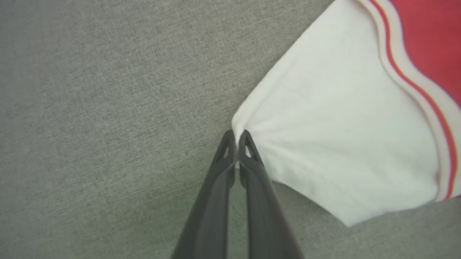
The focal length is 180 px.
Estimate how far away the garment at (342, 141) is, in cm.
11.6
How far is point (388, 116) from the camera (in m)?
0.109
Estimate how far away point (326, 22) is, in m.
0.114
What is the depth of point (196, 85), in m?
0.112
